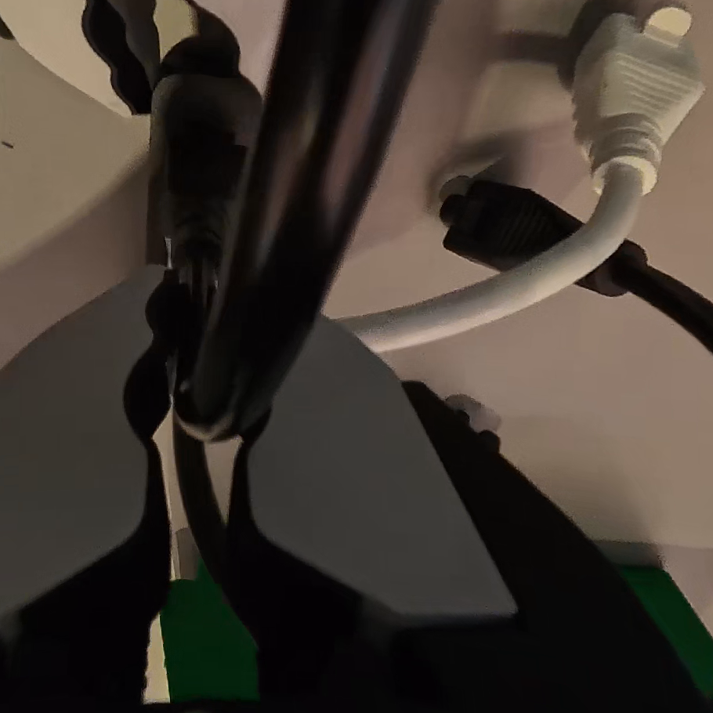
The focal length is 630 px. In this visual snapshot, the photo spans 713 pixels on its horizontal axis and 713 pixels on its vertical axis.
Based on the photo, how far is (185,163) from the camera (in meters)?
0.168

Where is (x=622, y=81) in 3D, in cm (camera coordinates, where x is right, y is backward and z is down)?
(6.6, -18.3, -7.3)

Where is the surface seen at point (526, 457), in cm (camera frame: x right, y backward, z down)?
(7.7, -34.9, 4.9)

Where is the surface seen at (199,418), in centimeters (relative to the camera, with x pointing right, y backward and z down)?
(-2.1, -7.9, 0.8)

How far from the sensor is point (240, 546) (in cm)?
7.4

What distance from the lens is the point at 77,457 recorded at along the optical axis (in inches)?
3.06

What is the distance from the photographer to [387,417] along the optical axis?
0.094 metres

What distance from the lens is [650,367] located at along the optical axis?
317 mm

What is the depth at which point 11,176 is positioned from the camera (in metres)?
0.217

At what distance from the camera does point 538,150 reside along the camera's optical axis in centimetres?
24.2

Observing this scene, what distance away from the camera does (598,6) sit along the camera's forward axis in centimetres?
21.3

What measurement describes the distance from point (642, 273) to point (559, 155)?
0.070m

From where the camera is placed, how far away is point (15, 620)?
0.059 m
